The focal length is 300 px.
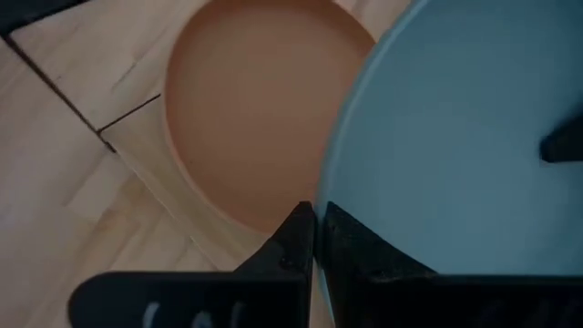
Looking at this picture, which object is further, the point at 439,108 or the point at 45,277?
the point at 45,277

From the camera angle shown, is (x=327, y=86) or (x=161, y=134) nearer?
(x=161, y=134)

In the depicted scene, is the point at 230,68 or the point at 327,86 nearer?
the point at 230,68

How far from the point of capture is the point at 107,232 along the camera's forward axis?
20.6cm

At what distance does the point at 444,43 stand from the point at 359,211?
0.068 meters

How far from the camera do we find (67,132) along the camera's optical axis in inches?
7.99

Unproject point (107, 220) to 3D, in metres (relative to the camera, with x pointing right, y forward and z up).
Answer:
(-0.132, 0.208, -0.038)

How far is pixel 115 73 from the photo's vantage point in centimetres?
21.9

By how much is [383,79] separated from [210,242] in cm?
15.0

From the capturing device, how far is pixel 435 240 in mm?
134

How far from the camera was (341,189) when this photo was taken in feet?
0.353

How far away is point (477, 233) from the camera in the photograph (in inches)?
5.56

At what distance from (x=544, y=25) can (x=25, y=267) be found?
298mm

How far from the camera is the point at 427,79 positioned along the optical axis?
0.107 m

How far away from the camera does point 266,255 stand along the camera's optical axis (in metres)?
0.067

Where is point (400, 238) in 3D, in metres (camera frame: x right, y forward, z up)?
(0.046, 0.126, -0.031)

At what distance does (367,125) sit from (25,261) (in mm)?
223

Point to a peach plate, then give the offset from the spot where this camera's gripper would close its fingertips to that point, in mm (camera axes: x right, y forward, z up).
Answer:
[255,109], offset (-37, 102, 60)
